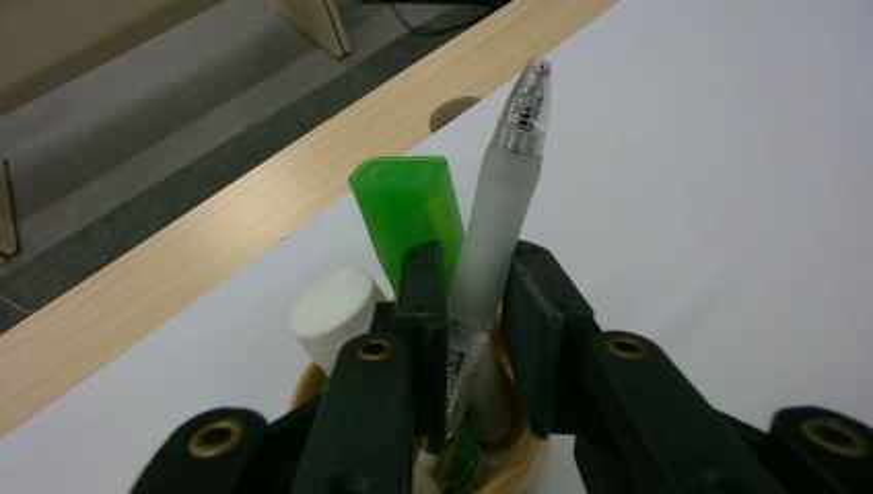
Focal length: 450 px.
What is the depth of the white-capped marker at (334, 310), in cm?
12.0
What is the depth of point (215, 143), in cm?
147.5
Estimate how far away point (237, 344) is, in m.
0.237
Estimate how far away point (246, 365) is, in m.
0.229
